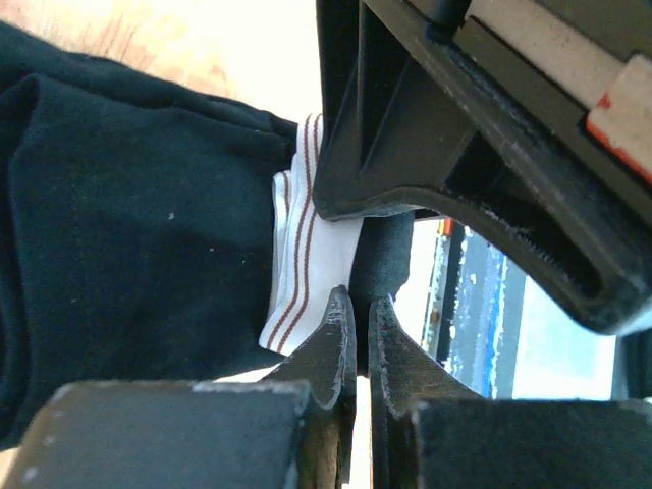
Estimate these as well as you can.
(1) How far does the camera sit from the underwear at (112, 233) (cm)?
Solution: 12.9 cm
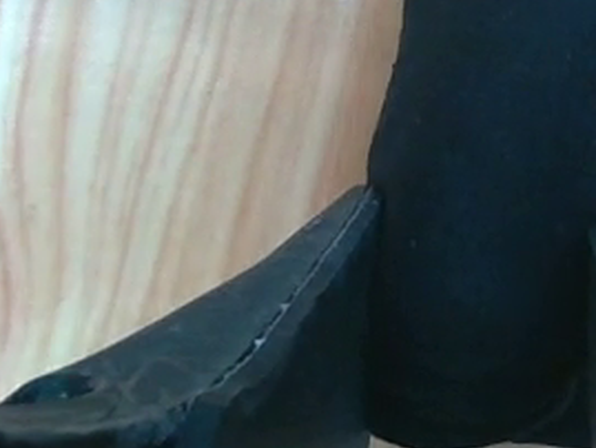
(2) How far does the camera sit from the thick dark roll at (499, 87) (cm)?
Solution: 12.2 cm
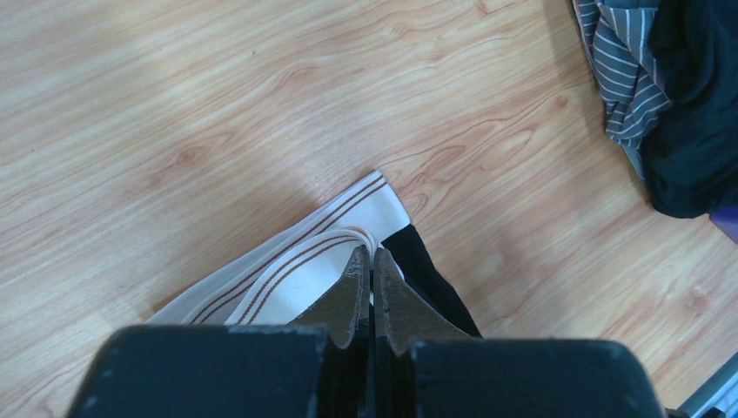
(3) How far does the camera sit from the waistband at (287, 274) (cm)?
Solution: 19.4 cm
